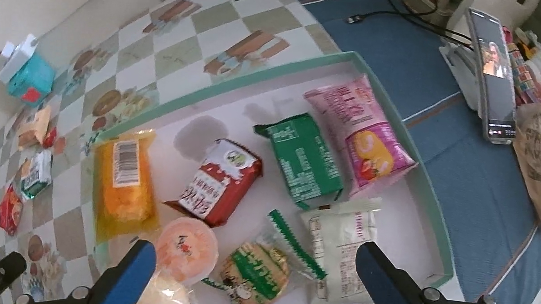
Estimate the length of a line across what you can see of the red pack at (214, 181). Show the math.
Real span: about 4.3 cm
Edge pixels: (198, 169), (240, 201)
Span in pixels = sqrt((240 - 198)^2 + (201 - 169)^2) = 53 px
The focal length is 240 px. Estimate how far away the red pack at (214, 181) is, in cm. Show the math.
Depth = focal length * real span / span in pixels = 240 * 4.3 / 53 = 19.5 cm
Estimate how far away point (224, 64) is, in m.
0.260
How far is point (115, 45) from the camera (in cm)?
32.2
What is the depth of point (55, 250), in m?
0.220
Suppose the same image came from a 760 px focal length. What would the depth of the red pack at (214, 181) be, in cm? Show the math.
Depth = focal length * real span / span in pixels = 760 * 4.3 / 53 = 61.7 cm
